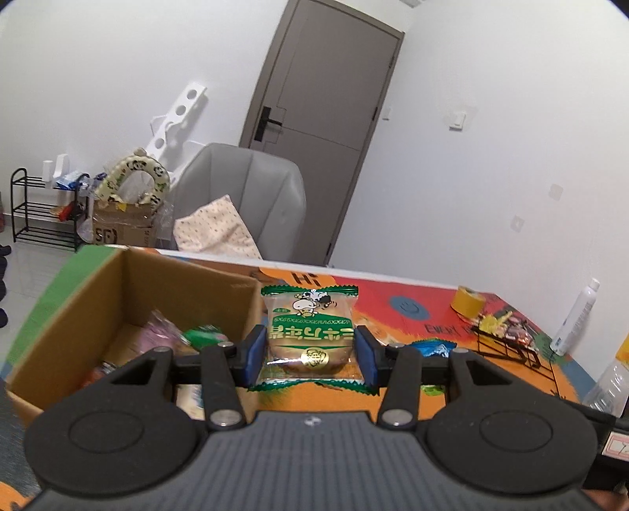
Q1. How far does the camera sit from the spot at pixel (107, 475)?
1: 1cm 2: 7cm 3: 2cm 4: 3cm
A1. 4

Q2. Camera-to-spot at pixel (335, 333) range?
1: 21cm 2: 10cm 3: 15cm
A2. 3

Q3. Which is the more faraway one, the spot at pixel (379, 46) or the spot at pixel (112, 87)?
1: the spot at pixel (379, 46) 2: the spot at pixel (112, 87)
A3. 1

Q4. Is the spot at pixel (523, 242) or the spot at pixel (344, 40) the nearer one?
1: the spot at pixel (523, 242) 2: the spot at pixel (344, 40)
A4. 1

Q5. The spot at pixel (543, 382) from the spot at pixel (112, 87), distance?
1: 233cm 2: 365cm
A5. 1

